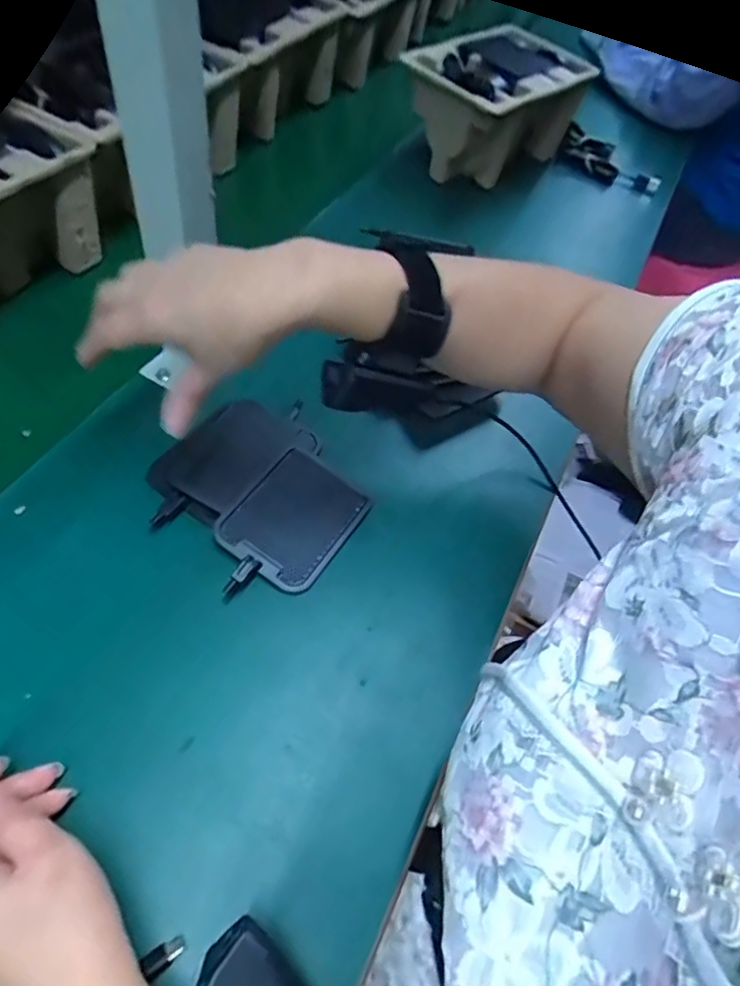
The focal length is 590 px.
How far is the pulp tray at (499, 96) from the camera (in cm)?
74.1
